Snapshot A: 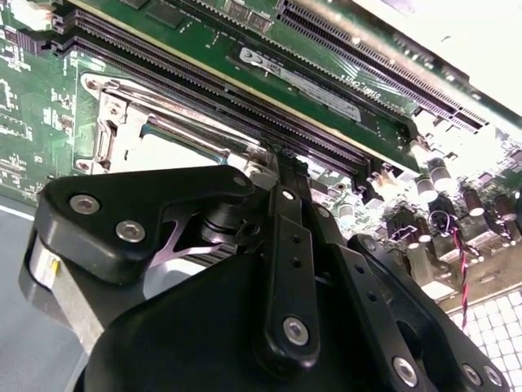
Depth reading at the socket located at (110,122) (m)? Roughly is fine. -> 0.15 m.
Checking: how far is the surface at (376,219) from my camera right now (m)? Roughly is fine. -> 0.18 m.
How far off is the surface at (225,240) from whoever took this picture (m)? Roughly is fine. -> 0.11 m.
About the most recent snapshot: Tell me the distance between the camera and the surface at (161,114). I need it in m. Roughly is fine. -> 0.14 m.
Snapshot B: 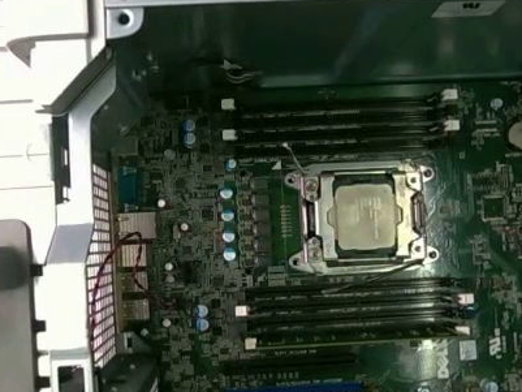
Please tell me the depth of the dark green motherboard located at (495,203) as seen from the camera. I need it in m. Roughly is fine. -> 0.36 m.
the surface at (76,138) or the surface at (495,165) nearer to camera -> The surface at (76,138).
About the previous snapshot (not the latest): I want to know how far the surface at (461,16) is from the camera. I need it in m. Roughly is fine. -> 0.04 m.
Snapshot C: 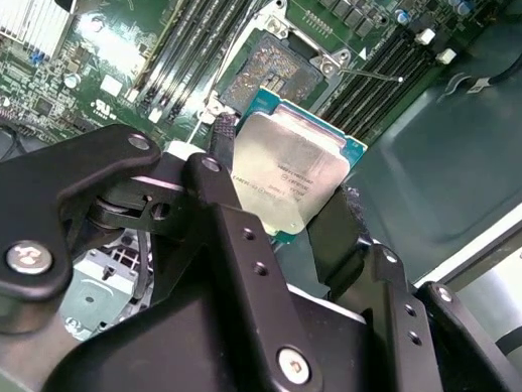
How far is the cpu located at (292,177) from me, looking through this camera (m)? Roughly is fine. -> 0.15 m.
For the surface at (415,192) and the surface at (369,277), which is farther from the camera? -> The surface at (415,192).
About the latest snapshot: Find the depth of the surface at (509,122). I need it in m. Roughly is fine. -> 0.21 m.
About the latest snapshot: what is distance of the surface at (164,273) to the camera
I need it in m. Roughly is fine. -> 0.10 m.
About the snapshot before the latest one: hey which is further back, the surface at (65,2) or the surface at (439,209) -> The surface at (439,209).
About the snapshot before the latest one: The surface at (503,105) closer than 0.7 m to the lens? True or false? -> True.
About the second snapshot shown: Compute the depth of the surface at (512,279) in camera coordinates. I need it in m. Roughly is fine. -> 0.36 m.
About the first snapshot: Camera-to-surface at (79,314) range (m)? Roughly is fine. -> 0.07 m.
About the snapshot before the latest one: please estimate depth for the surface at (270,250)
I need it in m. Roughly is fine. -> 0.35 m.
